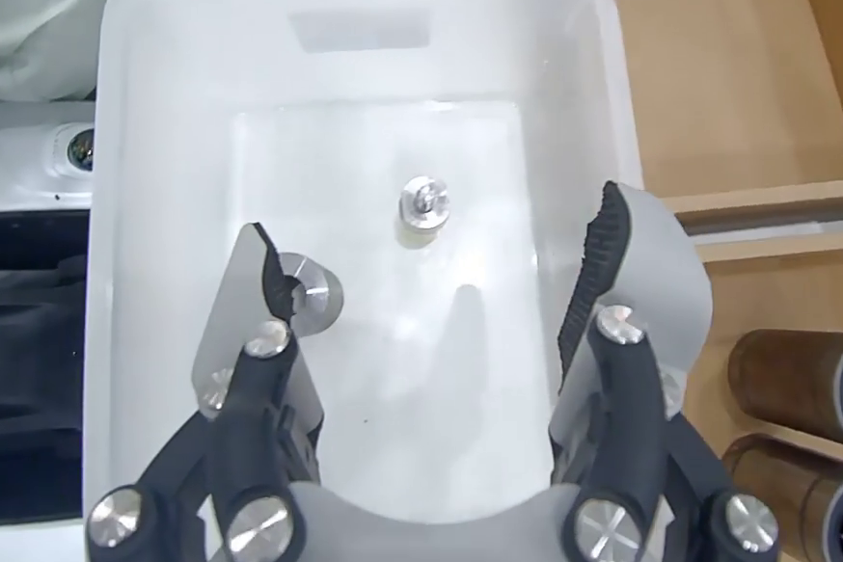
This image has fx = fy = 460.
(1) Turn this picture through a half turn: is the dark cylinder seen at [820, 376] then on the right or left of it?
Solution: left
(2) Hooking the dark cylinder seen at [820, 376] and towing it leftward across the picture would take it which way, toward the centre or away from the centre?
Solution: toward the centre
(3) Which would take more wrapping paper to cover completely, the metal stud or the dark cylinder seen at [820, 376]?
Solution: the dark cylinder
(4) With the dark cylinder seen at [820, 376] in the right hand and the metal stud in the left, each pinched across its width, which hand has the larger gap between its fingers, right arm or left arm?
Solution: right arm
